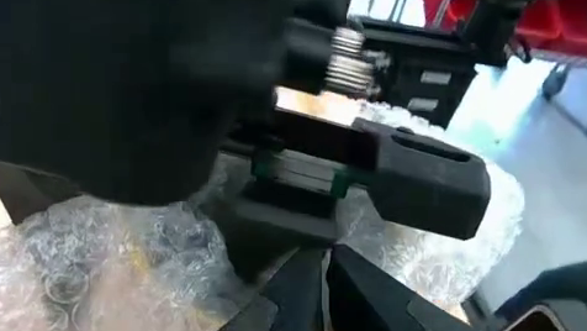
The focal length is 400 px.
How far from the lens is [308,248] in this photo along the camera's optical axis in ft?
0.318

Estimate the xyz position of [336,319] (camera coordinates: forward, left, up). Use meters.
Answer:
(0.089, -0.010, -0.035)

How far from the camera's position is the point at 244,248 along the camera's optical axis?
114mm

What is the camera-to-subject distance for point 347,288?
80 millimetres

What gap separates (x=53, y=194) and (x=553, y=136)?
83.84 inches

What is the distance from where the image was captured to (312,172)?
10.6 centimetres

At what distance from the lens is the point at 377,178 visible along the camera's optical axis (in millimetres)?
106

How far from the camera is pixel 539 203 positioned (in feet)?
4.753

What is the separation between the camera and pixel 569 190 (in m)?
1.541

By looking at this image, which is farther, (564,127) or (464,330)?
(564,127)

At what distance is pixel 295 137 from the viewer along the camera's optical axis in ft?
0.340

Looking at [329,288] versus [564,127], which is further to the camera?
[564,127]

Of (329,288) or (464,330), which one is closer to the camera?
(464,330)

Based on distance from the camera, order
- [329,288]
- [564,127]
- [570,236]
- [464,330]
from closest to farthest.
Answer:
[464,330] → [329,288] → [570,236] → [564,127]

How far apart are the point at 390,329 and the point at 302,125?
0.056m

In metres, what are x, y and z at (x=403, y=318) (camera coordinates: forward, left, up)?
(0.063, -0.018, -0.025)

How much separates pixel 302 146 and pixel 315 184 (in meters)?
0.011

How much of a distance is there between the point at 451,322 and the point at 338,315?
31 mm

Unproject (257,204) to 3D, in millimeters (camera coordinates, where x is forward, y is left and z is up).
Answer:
(107, 10, -11)

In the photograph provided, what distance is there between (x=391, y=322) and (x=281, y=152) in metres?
0.054

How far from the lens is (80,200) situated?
12.0cm

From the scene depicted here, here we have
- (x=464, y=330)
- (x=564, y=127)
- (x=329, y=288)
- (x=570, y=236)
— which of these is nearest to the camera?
(x=464, y=330)

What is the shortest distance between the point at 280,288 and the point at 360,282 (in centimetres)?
1.6
